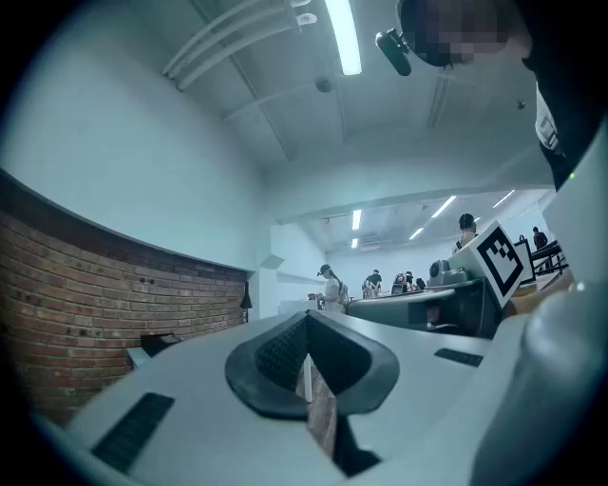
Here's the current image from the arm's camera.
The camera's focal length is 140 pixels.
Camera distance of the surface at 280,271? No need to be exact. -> It's roughly 2.3m from the lens.
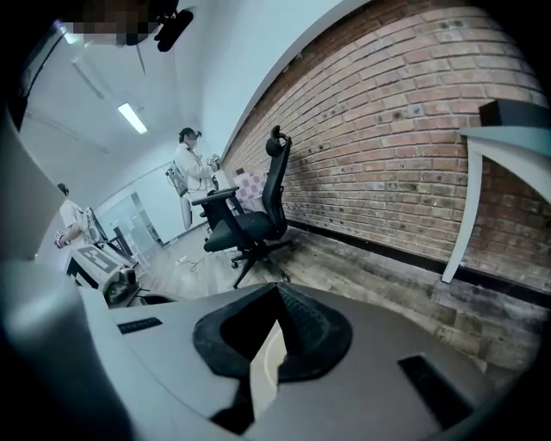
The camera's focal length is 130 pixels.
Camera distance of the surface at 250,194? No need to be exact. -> It's roughly 1.4m from the lens.
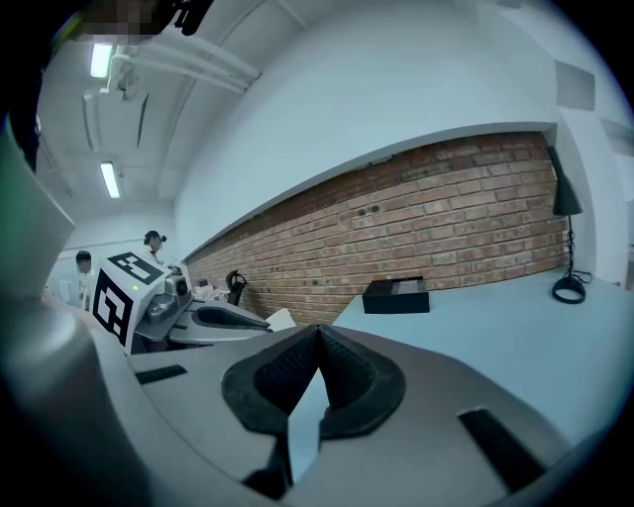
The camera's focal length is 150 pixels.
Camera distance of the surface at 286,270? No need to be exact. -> It's roughly 1.1m from the lens.
